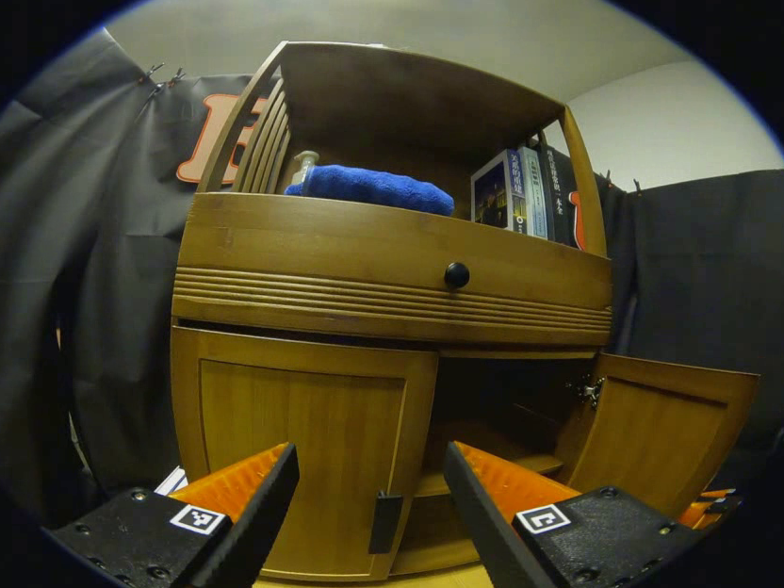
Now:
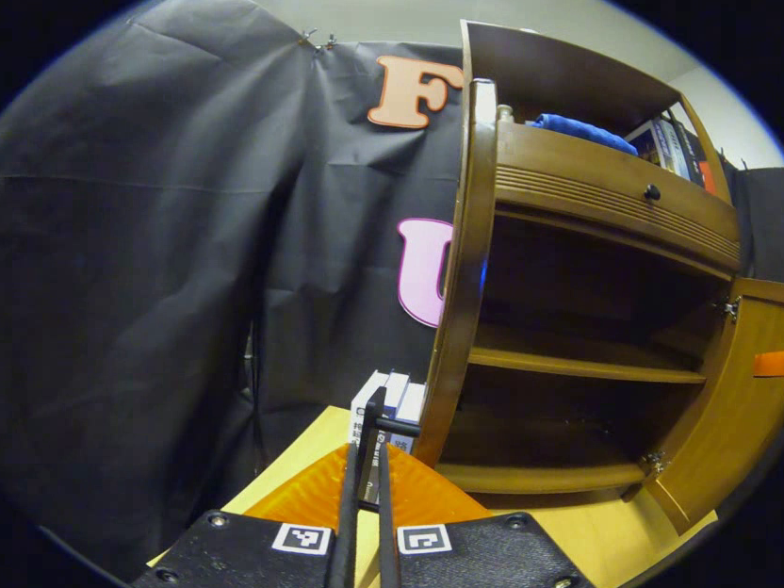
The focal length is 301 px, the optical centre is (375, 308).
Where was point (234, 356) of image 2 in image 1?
[59, 443]
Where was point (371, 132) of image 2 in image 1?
[178, 192]
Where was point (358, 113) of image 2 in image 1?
[169, 168]
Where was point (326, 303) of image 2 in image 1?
[131, 394]
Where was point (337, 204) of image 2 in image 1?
[132, 283]
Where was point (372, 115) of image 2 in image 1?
[181, 171]
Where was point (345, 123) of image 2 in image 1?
[154, 182]
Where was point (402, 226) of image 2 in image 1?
hidden
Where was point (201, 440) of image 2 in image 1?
[62, 521]
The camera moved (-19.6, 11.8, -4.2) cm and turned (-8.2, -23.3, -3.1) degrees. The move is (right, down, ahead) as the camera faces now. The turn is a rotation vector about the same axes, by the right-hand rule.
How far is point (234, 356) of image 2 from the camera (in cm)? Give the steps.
Same point in image 1: (59, 443)
Lens distortion: too large to triangulate
Depth by eye ≈ 59.8 cm
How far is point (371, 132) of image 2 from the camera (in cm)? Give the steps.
Same point in image 1: (178, 192)
Lens distortion: too large to triangulate
Depth by eye ≈ 69.1 cm
